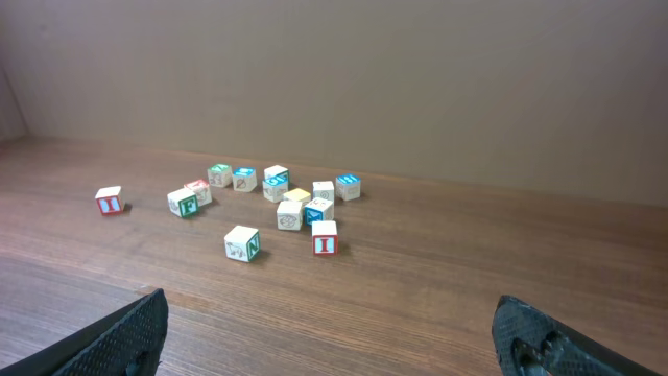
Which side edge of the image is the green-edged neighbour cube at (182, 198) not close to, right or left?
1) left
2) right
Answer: 2)
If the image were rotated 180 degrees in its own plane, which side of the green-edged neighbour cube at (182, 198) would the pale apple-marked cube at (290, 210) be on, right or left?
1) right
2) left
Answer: 2)
